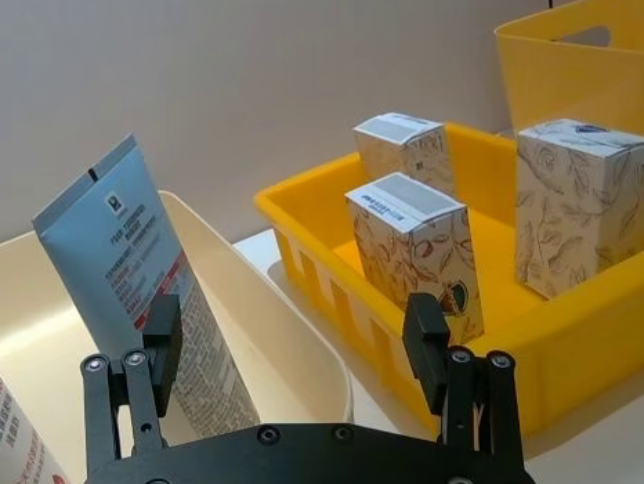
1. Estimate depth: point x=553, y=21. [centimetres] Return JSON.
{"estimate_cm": 52.9}
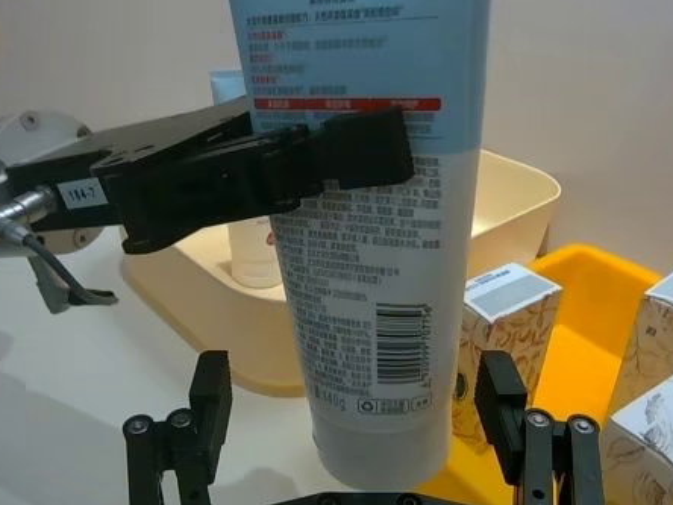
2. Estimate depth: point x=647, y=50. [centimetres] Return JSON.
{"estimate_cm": 45.6}
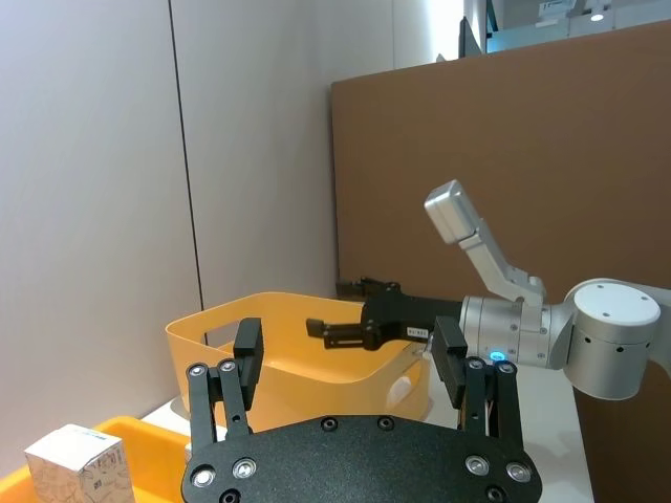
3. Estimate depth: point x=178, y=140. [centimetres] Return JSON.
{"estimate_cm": 55.7}
